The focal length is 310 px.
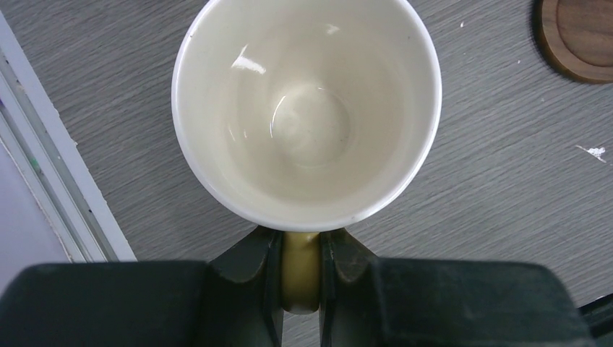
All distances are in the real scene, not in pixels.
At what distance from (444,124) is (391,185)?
0.141 m

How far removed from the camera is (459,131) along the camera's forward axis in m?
0.210

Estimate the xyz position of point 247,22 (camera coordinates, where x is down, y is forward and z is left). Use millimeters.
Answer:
(-51, 104, 20)

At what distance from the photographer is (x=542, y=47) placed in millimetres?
203

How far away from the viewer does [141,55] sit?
20.7cm

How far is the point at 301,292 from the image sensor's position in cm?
9.9

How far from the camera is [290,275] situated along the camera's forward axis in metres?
0.100

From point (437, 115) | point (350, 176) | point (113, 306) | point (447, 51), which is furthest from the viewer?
point (447, 51)

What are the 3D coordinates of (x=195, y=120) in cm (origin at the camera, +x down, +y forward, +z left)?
(-1.7, 9.7, 3.5)

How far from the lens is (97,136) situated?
213 millimetres

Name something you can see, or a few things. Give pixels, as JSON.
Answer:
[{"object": "pale yellow mug", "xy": [306, 108]}]

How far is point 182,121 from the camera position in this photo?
0.300ft

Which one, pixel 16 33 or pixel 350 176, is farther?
pixel 16 33

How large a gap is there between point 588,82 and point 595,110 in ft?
0.064

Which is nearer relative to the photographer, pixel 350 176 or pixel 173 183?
pixel 350 176

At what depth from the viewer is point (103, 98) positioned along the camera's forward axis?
0.691ft

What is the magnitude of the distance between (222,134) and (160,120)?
12.5cm

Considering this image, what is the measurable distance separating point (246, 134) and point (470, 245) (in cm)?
18.0
